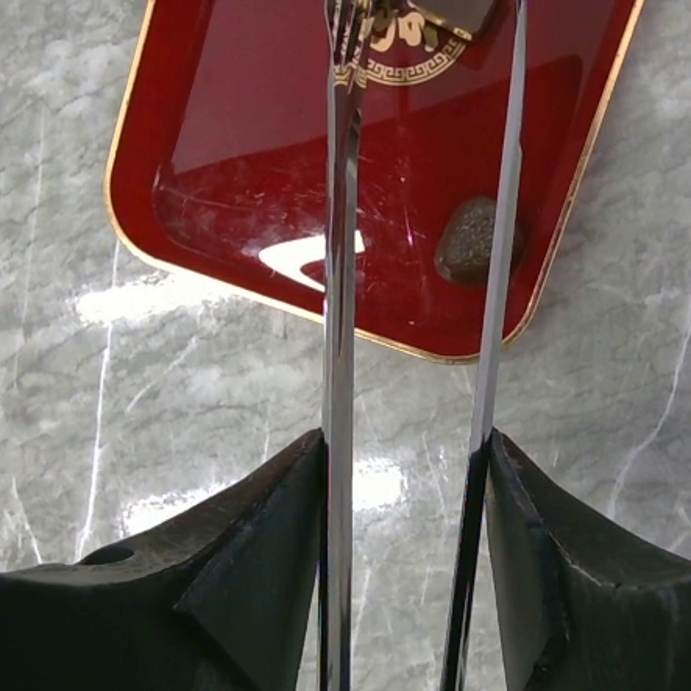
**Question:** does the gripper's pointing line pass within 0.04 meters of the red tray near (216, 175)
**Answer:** no

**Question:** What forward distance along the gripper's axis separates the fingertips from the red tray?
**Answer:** approx. 0.133 meters

